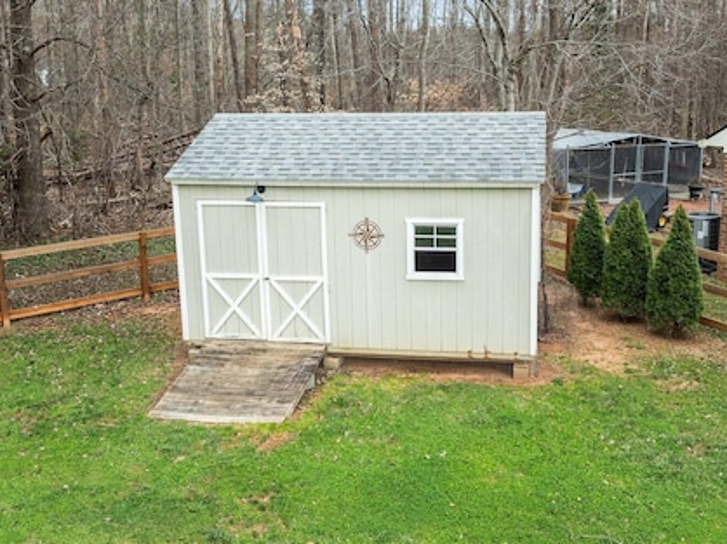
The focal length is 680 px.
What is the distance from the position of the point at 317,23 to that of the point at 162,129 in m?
5.57

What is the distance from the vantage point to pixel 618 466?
234 inches

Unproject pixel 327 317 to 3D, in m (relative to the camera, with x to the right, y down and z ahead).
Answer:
(-0.43, 0.55, 8.38)

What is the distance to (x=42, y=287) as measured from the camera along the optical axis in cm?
1188

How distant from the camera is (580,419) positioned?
6.88 m

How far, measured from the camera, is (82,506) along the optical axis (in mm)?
5717

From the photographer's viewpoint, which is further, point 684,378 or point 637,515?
point 684,378

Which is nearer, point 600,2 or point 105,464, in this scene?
point 105,464

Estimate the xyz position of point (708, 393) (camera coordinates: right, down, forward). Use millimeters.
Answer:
(3779, 1329, 7291)

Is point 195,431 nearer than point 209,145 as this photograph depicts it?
Yes

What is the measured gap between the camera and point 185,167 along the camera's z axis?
8.38m

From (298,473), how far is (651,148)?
1835 cm

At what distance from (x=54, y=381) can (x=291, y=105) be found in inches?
408

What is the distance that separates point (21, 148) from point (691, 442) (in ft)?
43.8

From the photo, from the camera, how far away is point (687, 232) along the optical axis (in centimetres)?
847

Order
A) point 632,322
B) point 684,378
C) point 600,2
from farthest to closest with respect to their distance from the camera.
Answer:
point 600,2 > point 632,322 > point 684,378

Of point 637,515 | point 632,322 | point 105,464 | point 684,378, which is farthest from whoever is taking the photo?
point 632,322

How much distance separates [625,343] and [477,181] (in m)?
3.30

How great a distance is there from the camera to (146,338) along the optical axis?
379 inches

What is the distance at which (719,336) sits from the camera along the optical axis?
29.5 ft

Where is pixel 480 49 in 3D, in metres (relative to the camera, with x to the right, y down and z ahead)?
(4.26, -8.07, 23.92)

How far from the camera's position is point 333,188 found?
800 centimetres

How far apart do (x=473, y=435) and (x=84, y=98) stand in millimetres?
15019
